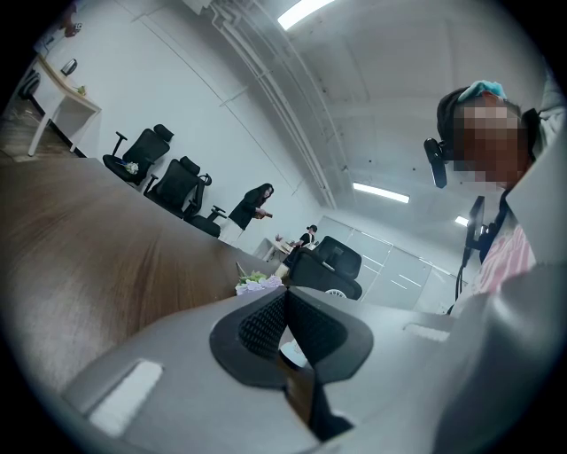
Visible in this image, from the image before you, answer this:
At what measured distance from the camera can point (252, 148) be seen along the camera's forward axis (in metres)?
2.32

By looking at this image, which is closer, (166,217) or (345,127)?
(166,217)

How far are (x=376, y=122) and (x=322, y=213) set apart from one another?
2.90m

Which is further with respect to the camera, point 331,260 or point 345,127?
point 345,127

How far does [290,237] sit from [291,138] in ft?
8.44

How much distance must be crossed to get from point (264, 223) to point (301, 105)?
111.23 inches

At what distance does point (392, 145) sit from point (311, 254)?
3024 millimetres

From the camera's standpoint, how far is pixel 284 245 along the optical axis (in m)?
3.41

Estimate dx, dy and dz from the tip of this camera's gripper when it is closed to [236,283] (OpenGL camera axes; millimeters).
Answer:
(-164, -141, -283)

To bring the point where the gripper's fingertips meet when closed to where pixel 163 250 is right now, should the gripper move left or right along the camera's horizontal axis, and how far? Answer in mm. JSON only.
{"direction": "left", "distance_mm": 311}

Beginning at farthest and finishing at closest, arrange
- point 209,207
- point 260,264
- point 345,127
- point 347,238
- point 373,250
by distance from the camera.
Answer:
1. point 347,238
2. point 373,250
3. point 345,127
4. point 209,207
5. point 260,264

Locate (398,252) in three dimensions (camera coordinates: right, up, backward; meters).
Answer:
(2.721, -0.705, -2.599)

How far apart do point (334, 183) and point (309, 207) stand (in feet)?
3.77

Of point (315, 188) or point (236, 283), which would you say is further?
point (315, 188)

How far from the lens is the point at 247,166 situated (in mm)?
2400

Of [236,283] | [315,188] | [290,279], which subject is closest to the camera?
[236,283]

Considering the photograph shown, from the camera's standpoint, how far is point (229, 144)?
6.634ft

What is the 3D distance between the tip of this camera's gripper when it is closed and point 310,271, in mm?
820

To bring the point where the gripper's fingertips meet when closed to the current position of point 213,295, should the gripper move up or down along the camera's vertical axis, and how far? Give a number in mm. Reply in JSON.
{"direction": "down", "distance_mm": 118}

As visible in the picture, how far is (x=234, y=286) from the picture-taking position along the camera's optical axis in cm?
36.8

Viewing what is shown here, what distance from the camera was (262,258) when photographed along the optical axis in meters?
3.22

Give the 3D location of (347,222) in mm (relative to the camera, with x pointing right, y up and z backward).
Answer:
(1826, 24, -3659)

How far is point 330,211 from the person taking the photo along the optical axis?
4.14m

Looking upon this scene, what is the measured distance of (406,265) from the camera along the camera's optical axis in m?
2.36

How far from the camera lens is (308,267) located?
0.88 metres

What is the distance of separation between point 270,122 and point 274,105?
476 mm

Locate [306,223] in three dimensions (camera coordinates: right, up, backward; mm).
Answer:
(699, -29, -4150)
